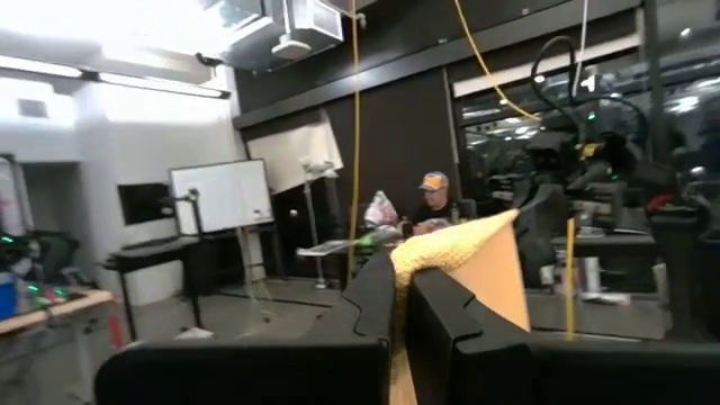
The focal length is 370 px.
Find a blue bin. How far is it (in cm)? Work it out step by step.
Location: (8, 297)
Opposite edges: (8, 272), (8, 317)
Span in the image = 317 − 272 = 45 px
Real span ≈ 29.0 cm
Depth = focal length × real span ÷ span in the image = 370 × 29.0 ÷ 45 = 238.4 cm
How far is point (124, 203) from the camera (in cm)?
295.1
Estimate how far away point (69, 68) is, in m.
3.217
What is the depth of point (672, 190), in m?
0.631
